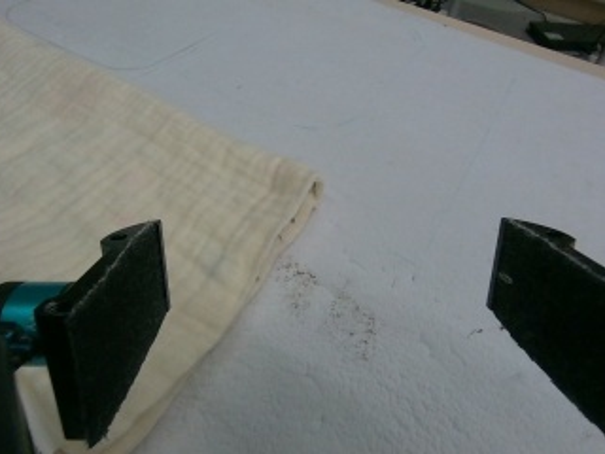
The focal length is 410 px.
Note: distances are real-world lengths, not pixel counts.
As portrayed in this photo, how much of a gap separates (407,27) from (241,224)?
0.825 feet

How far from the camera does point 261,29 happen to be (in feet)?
1.037

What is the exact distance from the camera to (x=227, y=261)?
175 millimetres

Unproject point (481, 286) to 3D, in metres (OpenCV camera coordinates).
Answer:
(0.077, 0.026, 0.181)

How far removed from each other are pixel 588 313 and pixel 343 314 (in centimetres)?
9.9

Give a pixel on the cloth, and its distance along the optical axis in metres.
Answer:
(76, 180), 0.195 metres

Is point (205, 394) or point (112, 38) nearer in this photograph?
point (205, 394)

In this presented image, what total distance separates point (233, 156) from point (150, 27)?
0.164 metres

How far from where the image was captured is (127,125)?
0.225 m

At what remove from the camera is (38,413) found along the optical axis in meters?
0.113

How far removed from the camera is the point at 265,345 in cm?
15.3

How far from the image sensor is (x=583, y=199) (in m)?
0.225

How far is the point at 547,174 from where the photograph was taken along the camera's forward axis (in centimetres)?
23.5

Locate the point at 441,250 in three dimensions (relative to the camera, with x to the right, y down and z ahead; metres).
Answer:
(0.064, 0.011, 0.192)

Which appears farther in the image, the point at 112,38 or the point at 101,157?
the point at 112,38

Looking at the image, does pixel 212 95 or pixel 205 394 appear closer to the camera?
pixel 205 394

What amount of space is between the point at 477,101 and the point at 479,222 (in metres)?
0.114

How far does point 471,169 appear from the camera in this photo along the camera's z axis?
0.232 m
